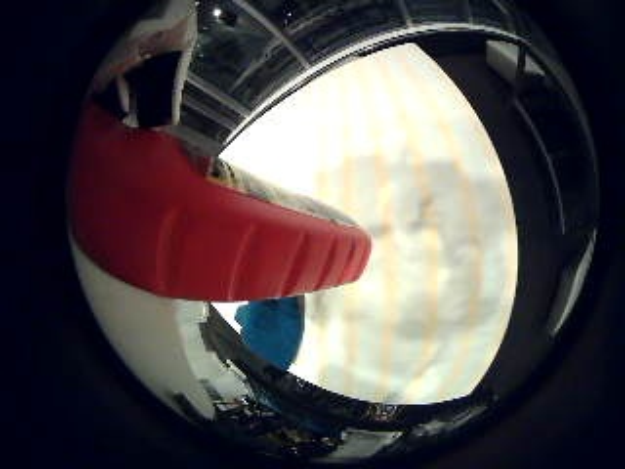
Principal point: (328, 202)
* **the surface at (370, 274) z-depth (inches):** 8
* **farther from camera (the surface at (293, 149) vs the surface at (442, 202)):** surface at (293, 149)
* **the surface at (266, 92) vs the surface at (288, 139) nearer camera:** surface at (288, 139)
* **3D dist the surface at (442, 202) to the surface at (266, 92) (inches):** 117
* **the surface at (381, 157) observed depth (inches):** 10
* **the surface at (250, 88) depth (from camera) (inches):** 97
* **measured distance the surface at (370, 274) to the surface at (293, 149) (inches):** 14
